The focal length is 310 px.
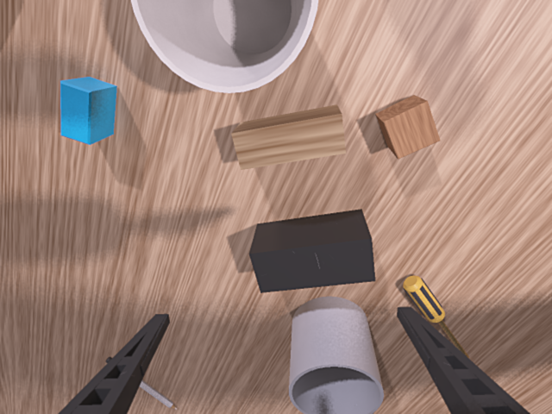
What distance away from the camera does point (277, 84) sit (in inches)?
10.03

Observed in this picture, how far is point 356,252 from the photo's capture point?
0.260 meters

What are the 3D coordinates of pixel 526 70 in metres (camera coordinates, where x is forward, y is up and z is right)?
(0.235, 0.102, 0.188)

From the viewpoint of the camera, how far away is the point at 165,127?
0.914ft

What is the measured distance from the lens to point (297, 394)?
31.8cm

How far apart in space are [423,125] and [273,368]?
349 millimetres

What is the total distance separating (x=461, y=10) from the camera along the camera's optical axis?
222 mm

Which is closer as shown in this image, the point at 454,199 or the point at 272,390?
the point at 454,199

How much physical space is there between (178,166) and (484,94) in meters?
0.263

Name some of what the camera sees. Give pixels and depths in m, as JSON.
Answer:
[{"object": "cup", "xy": [226, 38], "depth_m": 0.239}, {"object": "screwdriver", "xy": [429, 305], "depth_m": 0.320}, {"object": "mug", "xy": [333, 344], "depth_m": 0.294}, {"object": "cube", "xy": [408, 126], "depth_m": 0.230}, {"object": "pencil", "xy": [153, 392], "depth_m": 0.452}, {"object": "block", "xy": [290, 137], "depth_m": 0.234}]

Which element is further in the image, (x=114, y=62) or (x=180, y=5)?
(x=114, y=62)

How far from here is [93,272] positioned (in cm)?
36.5

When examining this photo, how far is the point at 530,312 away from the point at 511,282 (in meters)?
0.051

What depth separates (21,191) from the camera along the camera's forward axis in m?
0.323

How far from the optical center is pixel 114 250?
34.7cm

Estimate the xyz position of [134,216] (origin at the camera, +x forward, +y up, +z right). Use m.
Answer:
(0.325, -0.010, -0.146)

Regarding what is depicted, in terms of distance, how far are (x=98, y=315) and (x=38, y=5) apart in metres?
0.333

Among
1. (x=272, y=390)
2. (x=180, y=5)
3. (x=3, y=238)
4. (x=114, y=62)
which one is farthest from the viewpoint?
(x=272, y=390)
